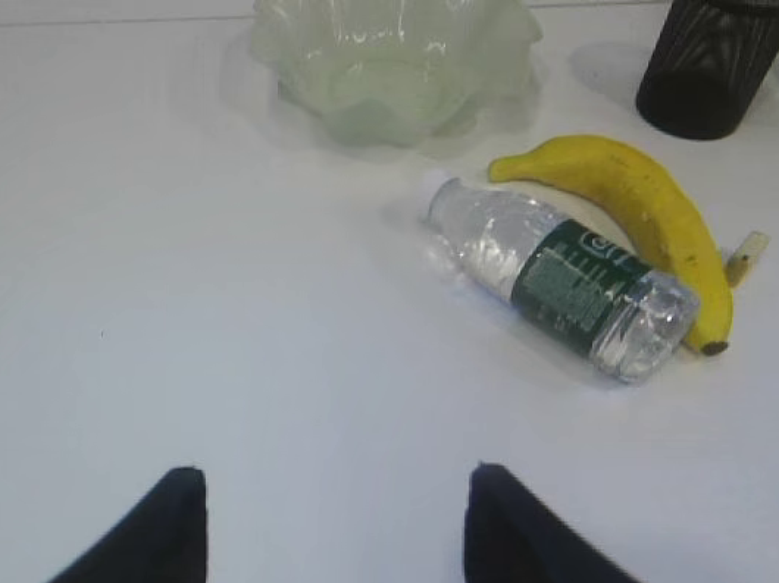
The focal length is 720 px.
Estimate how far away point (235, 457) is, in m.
0.381
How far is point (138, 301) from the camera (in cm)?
44.7
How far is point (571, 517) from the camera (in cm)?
35.9
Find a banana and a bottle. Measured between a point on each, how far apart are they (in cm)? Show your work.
Banana: pixel (601, 169), depth ≈ 47.9 cm
Bottle: pixel (581, 287), depth ≈ 38.8 cm
Difference across the image ≈ 9.4 cm
Depth difference = 47.9 - 38.8 = 9.1 cm
Straight-line distance = √(difference across the image² + depth difference²) = √(9.4² + 9.1²) = 13.1 cm
